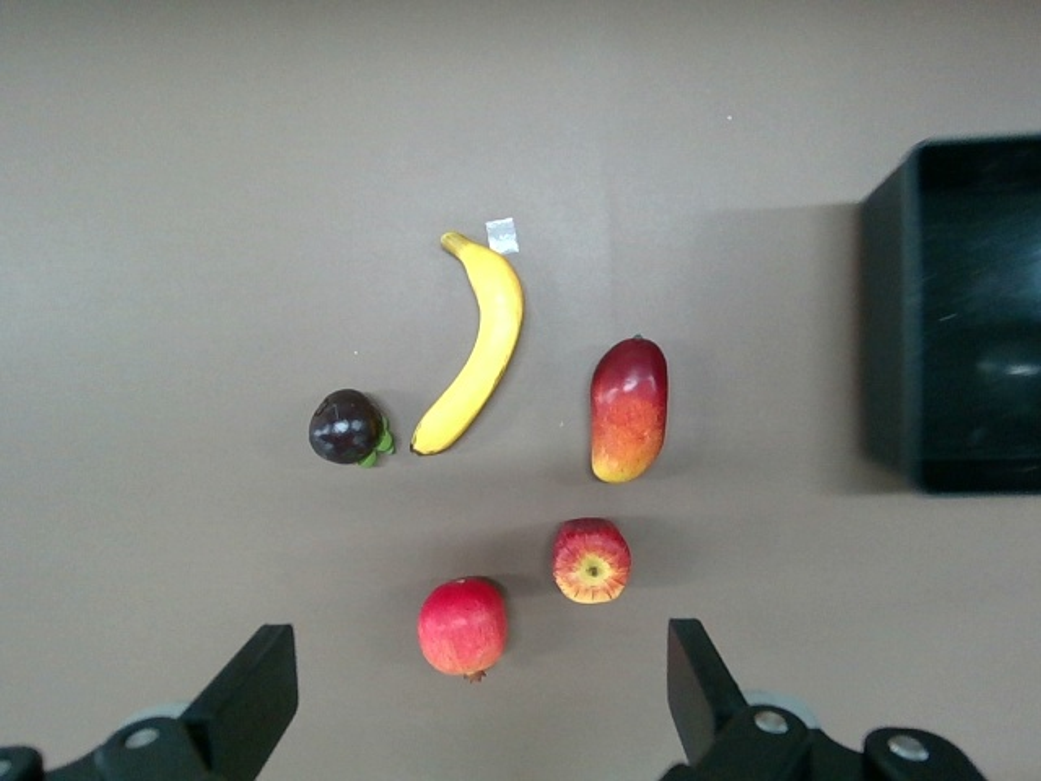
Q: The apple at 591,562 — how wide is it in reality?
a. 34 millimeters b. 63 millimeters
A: b
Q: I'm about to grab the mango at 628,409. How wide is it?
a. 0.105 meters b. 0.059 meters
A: b
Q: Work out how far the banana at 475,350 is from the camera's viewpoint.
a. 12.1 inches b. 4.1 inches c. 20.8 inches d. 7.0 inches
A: c
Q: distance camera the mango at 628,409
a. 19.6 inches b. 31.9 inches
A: a
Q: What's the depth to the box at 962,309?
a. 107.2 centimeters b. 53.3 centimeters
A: b
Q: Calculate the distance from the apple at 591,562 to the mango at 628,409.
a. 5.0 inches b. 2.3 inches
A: a
